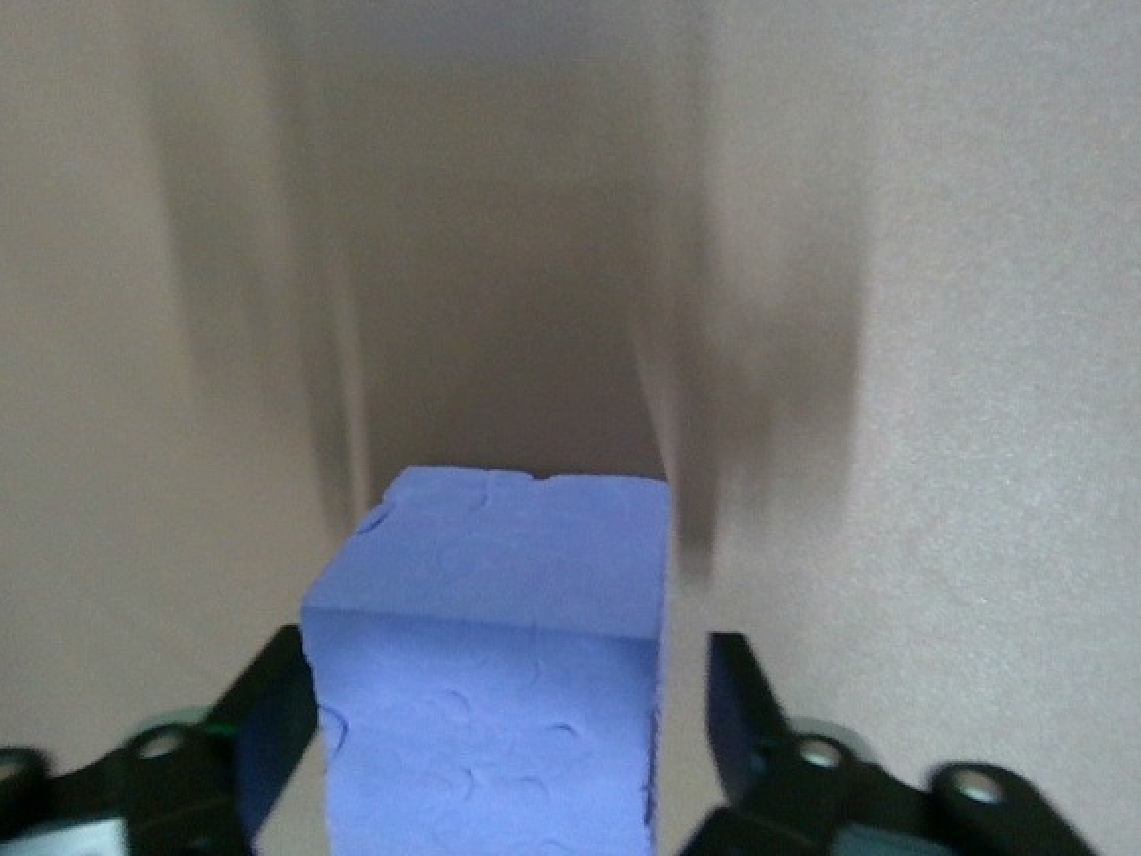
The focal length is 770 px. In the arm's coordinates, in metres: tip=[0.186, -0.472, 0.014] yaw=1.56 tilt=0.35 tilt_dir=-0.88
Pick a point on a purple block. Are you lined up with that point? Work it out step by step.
Purple block: at (483, 624)
Spot straight below the gripper: (513, 680)
Offset right in the picture ≈ 0.010 m (measured parallel to the ground, though from here the point appears left of the landing spot)
Offset up in the picture ≈ 0.041 m
Picture right, in the arm's axes = (cos(yaw), sin(yaw)) = (cos(1.56), sin(1.56)) = (0.011, 1.000)
Picture up, in the arm's axes = (-sin(yaw), cos(yaw)) = (-1.000, 0.011)
Move = offset right * picture right + offset up * picture up = 0.010 * (0.011, 1.000) + 0.041 * (-1.000, 0.011) = (-0.041, 0.010) m
Target = tip + move = (0.186, -0.472) + (-0.041, 0.010) = (0.145, -0.462) m
Length of the move = sqrt((-0.041)^2 + 0.010^2) = 0.042 m
Lined up (within 0.02 m)? 0.042 >= 0.02, so no
